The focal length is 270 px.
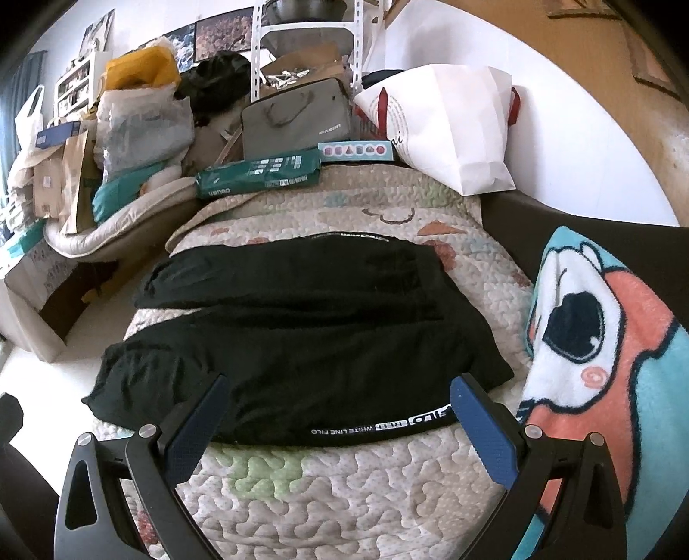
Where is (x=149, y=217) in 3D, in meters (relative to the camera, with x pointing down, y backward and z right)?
(-0.200, -0.516, -0.480)

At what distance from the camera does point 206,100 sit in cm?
75.2

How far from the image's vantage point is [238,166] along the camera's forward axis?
60.9 centimetres

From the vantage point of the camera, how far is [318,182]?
618 millimetres

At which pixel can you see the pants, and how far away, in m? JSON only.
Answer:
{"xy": [302, 340], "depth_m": 0.298}

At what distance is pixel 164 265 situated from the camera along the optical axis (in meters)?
0.429

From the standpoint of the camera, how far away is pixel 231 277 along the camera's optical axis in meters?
0.376

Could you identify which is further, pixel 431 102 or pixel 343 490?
pixel 431 102

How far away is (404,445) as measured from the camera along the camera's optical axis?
20.4 cm

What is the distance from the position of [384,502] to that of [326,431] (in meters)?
0.082

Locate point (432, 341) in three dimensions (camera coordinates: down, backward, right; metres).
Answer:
(0.050, -0.284, 0.104)

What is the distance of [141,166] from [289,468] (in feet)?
2.779

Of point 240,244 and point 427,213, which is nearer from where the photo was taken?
point 240,244

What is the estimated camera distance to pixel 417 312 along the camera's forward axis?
318mm

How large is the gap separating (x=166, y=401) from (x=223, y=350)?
3.60 inches

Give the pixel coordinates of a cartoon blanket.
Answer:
(602,367)

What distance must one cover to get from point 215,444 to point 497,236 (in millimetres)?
618

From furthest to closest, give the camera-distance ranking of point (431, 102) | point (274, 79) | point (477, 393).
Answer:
point (274, 79) > point (431, 102) > point (477, 393)

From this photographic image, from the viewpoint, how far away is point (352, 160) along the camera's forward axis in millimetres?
657
